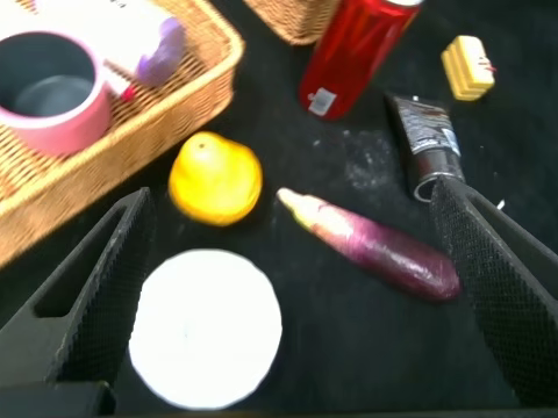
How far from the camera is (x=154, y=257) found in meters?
0.300

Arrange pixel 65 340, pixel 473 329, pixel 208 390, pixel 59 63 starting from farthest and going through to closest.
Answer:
pixel 473 329, pixel 59 63, pixel 208 390, pixel 65 340

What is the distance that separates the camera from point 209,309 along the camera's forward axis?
10.77 inches

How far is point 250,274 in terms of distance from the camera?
0.912 ft

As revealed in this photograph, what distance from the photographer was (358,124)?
15.53 inches

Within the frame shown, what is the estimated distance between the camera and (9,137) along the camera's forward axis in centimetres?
29.9

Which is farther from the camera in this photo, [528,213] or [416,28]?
[416,28]

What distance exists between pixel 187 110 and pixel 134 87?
6.9cm

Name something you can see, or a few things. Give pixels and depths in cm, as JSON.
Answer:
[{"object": "disc", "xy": [206, 329], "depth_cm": 27.1}]

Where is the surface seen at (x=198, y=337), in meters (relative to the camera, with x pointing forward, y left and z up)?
(0.269, 0.059, -0.093)

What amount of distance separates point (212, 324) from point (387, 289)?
15.9 cm

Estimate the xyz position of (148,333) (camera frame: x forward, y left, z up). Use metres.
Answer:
(0.248, 0.088, -0.084)

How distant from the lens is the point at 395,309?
33.3 centimetres

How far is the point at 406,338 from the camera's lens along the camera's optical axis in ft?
1.066

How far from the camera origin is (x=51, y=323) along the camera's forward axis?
71 mm

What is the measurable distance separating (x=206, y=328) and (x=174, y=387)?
0.045 meters

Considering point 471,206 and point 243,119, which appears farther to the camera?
point 243,119

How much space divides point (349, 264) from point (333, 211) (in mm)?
52
